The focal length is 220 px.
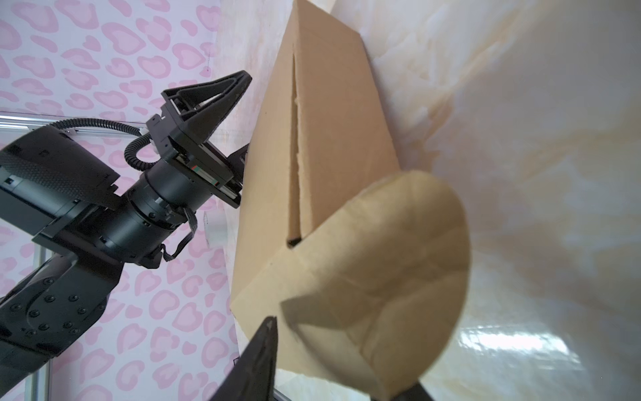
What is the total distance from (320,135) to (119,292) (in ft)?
2.577

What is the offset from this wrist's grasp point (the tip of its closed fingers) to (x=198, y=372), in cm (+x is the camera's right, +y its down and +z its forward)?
(-33.6, 39.8, 53.4)

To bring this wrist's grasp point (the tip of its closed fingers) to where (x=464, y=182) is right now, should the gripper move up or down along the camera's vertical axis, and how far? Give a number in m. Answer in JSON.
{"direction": "up", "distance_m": 0.059}

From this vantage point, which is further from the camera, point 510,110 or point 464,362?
point 464,362

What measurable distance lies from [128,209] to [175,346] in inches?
23.60

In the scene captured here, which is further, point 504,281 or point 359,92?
point 359,92

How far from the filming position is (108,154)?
0.697 meters

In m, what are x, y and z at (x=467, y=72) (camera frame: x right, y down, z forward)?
(0.072, -0.058, 0.108)

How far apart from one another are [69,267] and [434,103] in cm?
29.8

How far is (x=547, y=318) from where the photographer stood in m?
0.091

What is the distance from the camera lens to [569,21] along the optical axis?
8.0cm

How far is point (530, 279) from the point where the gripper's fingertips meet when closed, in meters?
0.093

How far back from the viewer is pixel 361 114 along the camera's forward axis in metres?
0.113

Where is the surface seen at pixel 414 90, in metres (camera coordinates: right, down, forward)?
(0.056, -0.060, 0.131)

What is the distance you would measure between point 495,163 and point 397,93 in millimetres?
69

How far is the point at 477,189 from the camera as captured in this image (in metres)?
0.108

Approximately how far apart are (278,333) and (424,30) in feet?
0.535

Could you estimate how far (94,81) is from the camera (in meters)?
0.587

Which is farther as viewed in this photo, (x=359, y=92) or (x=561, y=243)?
(x=359, y=92)

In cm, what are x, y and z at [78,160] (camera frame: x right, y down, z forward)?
(-20.7, -3.3, 19.3)

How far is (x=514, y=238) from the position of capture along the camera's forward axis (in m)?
0.098

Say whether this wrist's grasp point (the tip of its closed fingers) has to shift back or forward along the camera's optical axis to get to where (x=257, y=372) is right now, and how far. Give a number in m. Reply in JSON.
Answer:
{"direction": "back", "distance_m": 0.028}

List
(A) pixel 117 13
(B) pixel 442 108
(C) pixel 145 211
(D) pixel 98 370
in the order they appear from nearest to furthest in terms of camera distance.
1. (B) pixel 442 108
2. (C) pixel 145 211
3. (A) pixel 117 13
4. (D) pixel 98 370

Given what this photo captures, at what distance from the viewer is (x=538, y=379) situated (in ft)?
0.311

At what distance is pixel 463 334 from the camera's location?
4.67 inches

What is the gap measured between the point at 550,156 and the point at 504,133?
0.018 m

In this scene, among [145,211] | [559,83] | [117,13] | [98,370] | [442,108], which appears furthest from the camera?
[98,370]
